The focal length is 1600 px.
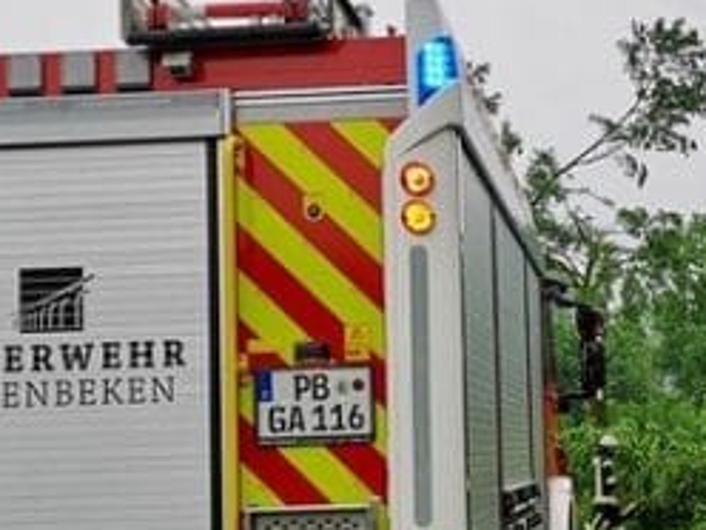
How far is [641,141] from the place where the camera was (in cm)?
3923

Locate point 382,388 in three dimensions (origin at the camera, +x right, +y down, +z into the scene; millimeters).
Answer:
(101, 416, 5385)

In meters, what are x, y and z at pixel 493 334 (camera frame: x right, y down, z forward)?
(0.57, 0.28, 6.42)

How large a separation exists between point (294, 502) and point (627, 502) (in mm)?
22176

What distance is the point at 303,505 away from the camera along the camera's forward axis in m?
5.35

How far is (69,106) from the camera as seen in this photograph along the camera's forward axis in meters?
5.63

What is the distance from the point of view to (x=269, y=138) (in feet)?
18.3

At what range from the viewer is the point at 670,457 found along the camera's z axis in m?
27.6

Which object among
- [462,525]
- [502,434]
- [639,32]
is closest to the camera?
[462,525]

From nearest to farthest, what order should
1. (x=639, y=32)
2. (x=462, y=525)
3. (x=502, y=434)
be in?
1. (x=462, y=525)
2. (x=502, y=434)
3. (x=639, y=32)

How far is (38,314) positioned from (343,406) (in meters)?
1.09

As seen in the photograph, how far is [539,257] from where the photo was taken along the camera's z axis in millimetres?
9081

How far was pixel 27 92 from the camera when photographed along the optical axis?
5664 millimetres

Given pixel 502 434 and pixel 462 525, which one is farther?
pixel 502 434

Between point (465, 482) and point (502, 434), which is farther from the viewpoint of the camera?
point (502, 434)

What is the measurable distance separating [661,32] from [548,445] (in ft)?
99.0

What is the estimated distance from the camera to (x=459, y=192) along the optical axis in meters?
5.39

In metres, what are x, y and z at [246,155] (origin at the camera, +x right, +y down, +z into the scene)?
(-0.36, -0.37, 5.56)

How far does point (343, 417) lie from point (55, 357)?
1.00m

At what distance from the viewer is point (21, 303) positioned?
5588mm

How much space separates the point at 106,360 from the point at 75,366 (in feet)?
0.36

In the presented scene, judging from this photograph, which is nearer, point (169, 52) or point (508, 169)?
point (169, 52)

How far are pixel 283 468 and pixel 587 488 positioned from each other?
24.3m
